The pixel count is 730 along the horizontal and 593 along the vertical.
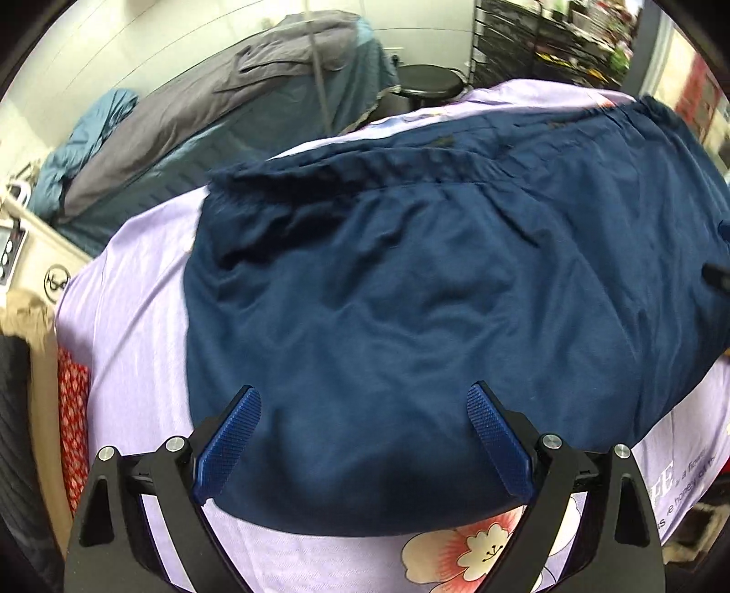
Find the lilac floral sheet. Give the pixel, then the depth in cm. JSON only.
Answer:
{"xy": [132, 292], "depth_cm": 28.7}

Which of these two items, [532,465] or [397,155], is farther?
[397,155]

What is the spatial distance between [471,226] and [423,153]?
0.063 m

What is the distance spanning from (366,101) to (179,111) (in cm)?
59.1

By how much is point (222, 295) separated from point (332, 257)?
8.2 centimetres

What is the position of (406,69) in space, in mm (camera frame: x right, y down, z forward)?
(173, -987, 842)

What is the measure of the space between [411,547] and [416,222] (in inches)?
9.32

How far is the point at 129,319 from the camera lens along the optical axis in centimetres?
27.1

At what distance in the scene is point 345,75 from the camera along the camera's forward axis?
0.569 meters

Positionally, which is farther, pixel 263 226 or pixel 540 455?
pixel 263 226

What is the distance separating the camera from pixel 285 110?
1.970 feet

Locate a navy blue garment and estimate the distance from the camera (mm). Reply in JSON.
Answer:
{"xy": [411, 319], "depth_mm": 157}

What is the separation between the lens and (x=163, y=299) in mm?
274

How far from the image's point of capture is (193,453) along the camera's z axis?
6.3 centimetres

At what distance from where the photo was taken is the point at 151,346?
254 millimetres

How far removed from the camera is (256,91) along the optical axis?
52.3cm

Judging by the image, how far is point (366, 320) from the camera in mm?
161

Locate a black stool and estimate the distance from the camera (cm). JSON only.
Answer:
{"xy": [429, 82], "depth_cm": 78.0}

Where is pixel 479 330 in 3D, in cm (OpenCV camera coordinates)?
(6.3, 1.2, 14.5)

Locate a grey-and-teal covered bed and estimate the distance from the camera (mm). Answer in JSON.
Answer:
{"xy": [256, 105], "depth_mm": 564}

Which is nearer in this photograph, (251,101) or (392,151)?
(392,151)
